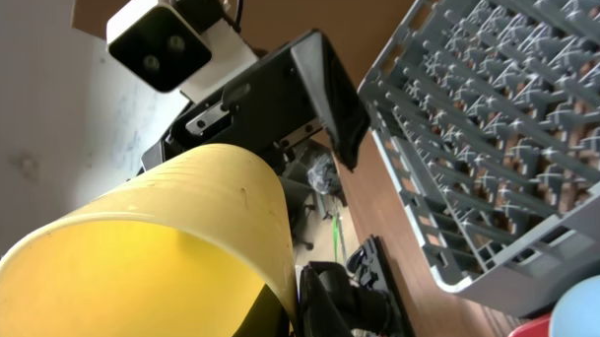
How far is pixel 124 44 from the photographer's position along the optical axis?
16.0 centimetres

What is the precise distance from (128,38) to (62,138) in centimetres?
297.1

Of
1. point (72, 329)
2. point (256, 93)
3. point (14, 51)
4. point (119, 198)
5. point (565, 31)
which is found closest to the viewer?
point (119, 198)

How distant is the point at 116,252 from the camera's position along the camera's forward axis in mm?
111

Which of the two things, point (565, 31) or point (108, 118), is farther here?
point (108, 118)

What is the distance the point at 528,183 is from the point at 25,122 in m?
3.17

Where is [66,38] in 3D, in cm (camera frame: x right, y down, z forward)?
(-166.8, -92.5, 221.7)

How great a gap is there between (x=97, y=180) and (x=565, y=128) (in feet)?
10.15

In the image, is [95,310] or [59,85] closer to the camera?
[95,310]

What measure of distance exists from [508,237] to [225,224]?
0.40 meters

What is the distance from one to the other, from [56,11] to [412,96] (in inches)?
102.81

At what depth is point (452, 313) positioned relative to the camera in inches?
16.92

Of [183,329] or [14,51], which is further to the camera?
[14,51]

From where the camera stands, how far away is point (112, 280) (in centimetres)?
11.0

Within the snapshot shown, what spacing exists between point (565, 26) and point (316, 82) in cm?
43.0

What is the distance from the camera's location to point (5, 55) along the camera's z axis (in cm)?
221.1

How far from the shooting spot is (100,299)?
0.11m

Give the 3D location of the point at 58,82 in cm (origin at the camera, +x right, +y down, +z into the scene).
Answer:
(-181.2, -64.7, 233.1)

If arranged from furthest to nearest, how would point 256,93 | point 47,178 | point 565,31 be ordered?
point 47,178 → point 565,31 → point 256,93

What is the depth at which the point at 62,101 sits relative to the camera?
2387 mm

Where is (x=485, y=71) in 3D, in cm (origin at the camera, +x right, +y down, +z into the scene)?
(27.9, -14.6, 48.3)

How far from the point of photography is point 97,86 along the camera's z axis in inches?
93.58

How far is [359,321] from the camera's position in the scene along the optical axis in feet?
1.56
